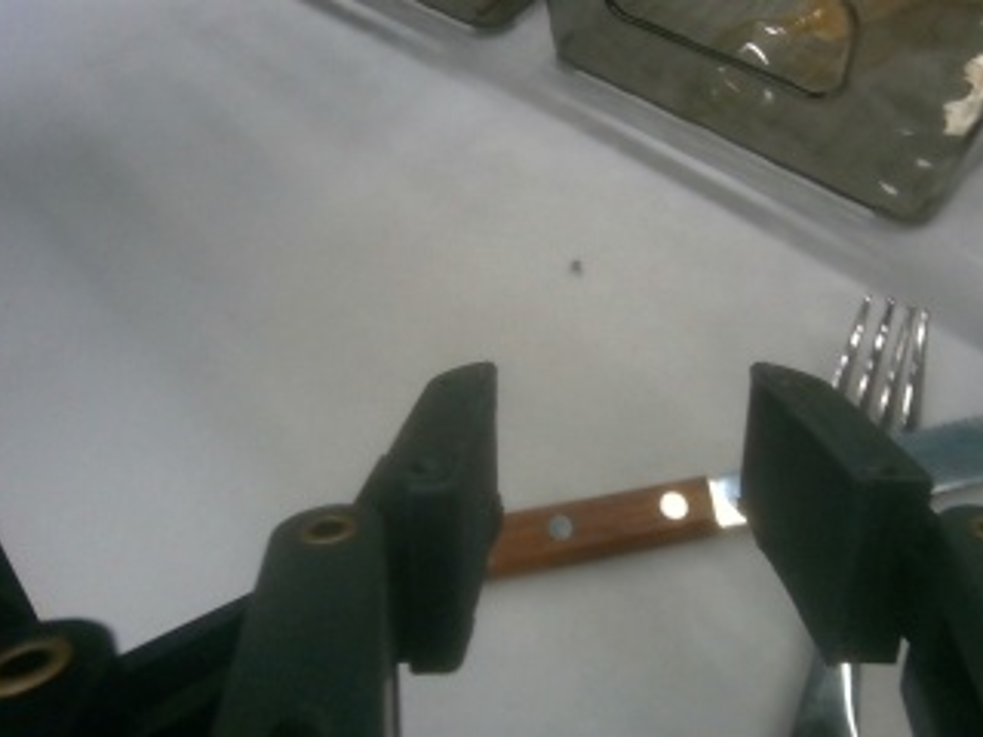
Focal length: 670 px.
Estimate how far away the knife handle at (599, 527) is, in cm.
15.8
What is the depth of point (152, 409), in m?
0.202
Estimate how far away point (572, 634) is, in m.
0.155
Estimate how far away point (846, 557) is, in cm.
7.2
